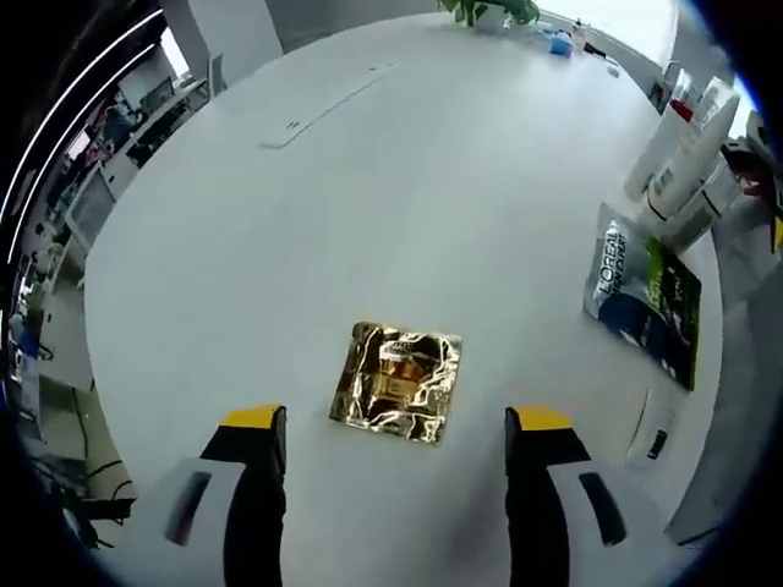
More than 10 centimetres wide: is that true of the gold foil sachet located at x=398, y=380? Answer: no
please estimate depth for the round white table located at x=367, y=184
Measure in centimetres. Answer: Close to 20.0 centimetres.
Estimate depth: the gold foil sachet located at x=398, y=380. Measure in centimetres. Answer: Roughly 14.0 centimetres from the viewpoint.
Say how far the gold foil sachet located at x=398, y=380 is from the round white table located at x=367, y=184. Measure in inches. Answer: Around 6.1 inches, point to point.
